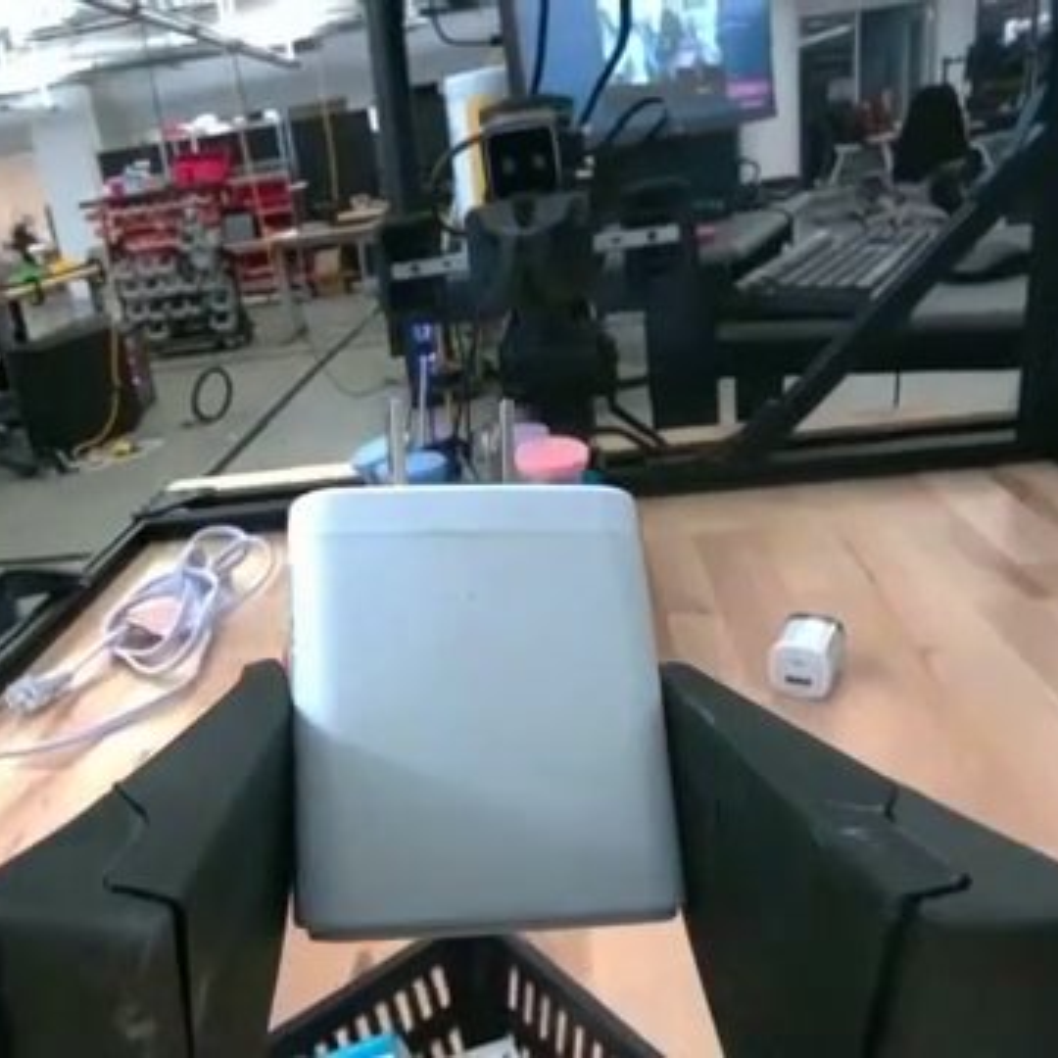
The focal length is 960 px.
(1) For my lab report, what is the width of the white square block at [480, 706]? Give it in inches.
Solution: Close to 1.4 inches.
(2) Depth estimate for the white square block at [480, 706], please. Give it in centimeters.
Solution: That's 9.1 centimeters.
